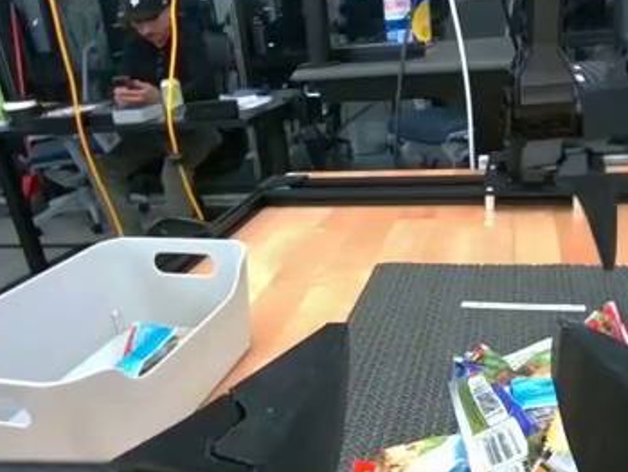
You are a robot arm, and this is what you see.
Prompt: How far does the spot at x=459, y=235 lie from the point of view of this shot?
Response: 64.9 cm

Prompt: How far does the spot at x=287, y=440 lie from the point of view of this shot?
Response: 6.8 cm

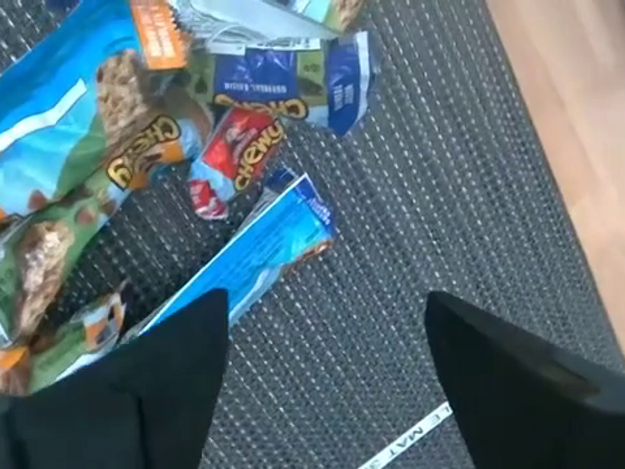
Prompt: How far does the spot at x=229, y=250 lie from the point of view of this shot?
Response: 17.6 cm

Prompt: How far does the spot at x=349, y=275 lie from the point of view of this shot?
Response: 22.0 cm

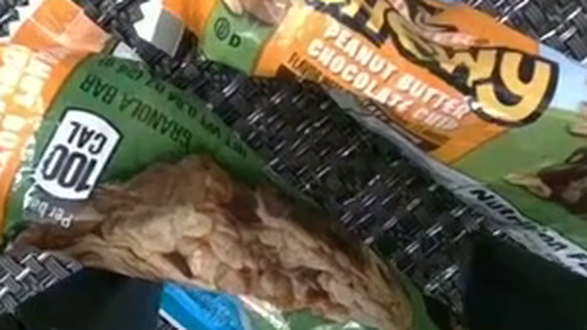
Prompt: How far does the spot at x=364, y=103 lie from the point of view of this shot?
Response: 8.2 cm

Prompt: How far does the spot at x=580, y=238 lie from the point of view of this shot?
Response: 9.6 cm

